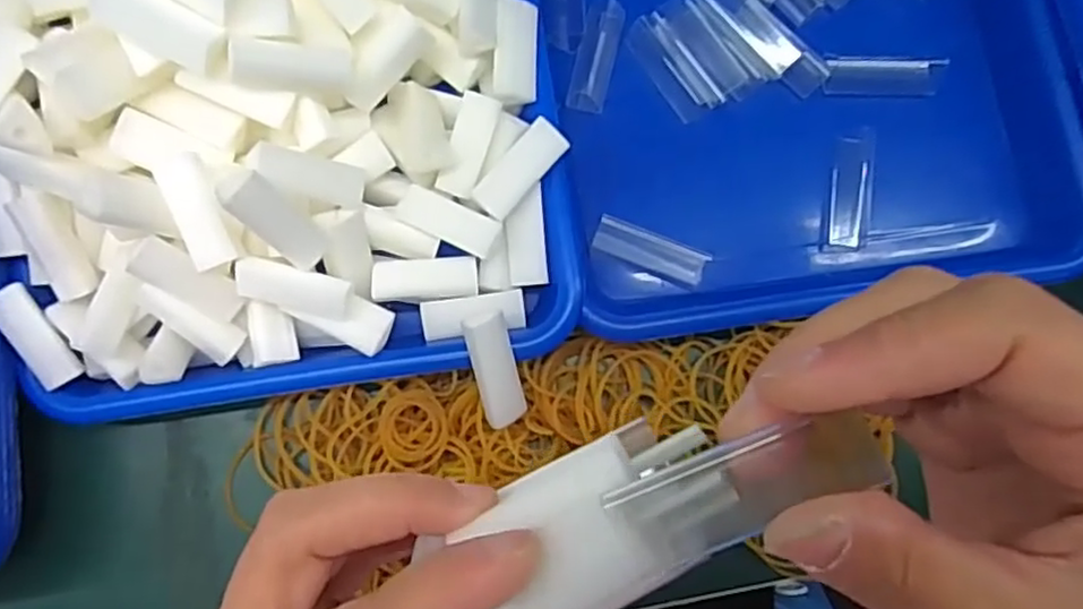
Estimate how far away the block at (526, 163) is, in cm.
32.1
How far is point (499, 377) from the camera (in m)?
0.303
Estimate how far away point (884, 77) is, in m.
0.359
